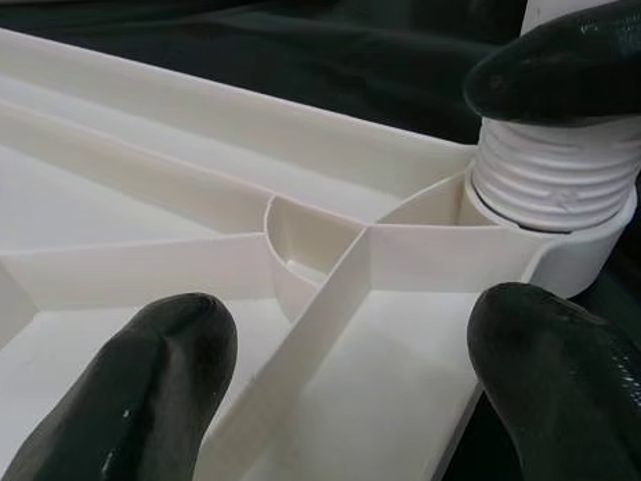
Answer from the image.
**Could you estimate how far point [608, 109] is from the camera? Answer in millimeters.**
138 mm

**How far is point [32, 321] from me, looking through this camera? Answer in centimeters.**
18.8 cm

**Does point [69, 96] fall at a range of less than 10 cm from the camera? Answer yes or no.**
No

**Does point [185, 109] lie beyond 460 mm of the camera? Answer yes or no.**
No

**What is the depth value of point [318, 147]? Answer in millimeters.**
225 mm

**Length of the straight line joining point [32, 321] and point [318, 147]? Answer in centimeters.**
12.4 cm

